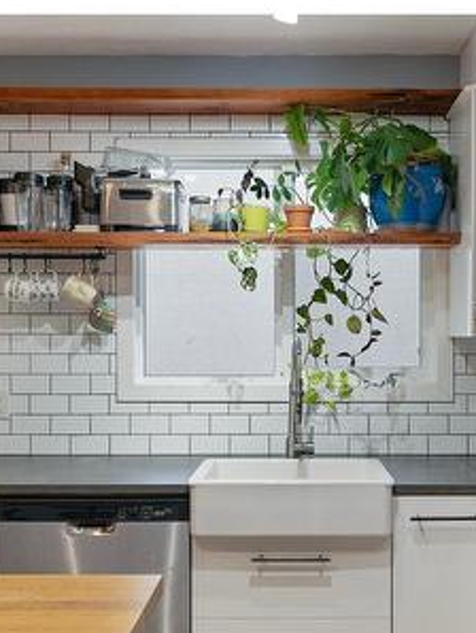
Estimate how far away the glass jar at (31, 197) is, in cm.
305.5
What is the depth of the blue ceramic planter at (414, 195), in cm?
302.9
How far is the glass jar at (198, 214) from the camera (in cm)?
314.8
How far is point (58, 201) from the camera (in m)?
3.080
